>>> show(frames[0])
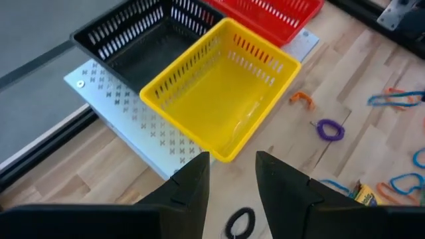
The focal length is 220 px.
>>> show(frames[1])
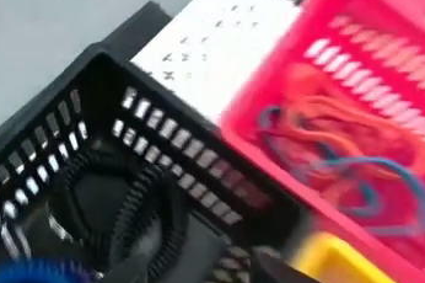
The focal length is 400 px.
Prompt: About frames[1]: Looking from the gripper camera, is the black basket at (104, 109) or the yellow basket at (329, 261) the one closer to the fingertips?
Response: The yellow basket.

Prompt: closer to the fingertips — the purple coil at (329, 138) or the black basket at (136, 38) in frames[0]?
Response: The black basket.

